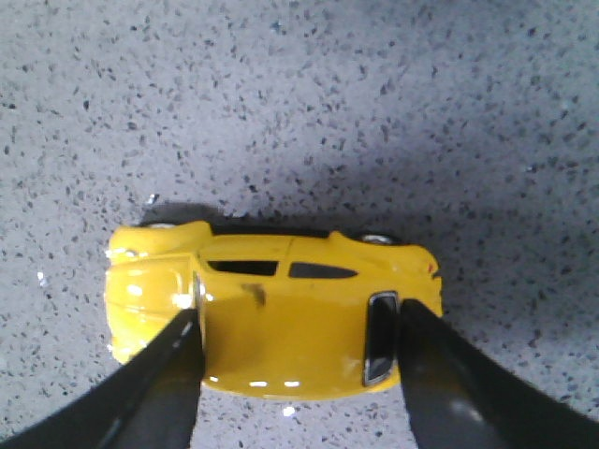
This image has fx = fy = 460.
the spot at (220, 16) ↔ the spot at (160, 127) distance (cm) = 4.0
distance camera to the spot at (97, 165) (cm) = 15.5
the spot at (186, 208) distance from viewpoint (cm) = 15.5
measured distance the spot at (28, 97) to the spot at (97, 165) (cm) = 3.1
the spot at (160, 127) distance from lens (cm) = 15.1
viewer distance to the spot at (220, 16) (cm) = 14.3
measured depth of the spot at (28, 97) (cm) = 15.3
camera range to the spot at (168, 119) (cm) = 15.0
